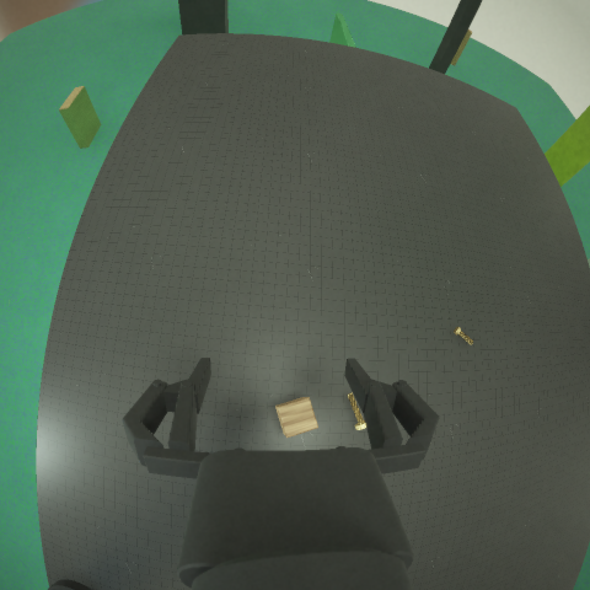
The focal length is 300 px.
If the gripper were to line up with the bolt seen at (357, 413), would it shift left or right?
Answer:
right
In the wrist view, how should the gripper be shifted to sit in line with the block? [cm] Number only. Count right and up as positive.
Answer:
(+1.9, -7.9)
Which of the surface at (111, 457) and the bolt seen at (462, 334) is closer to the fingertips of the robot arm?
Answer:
surface at (111, 457)
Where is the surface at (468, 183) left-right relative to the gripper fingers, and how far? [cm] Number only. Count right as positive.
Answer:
+31.9
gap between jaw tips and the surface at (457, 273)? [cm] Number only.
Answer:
29.3
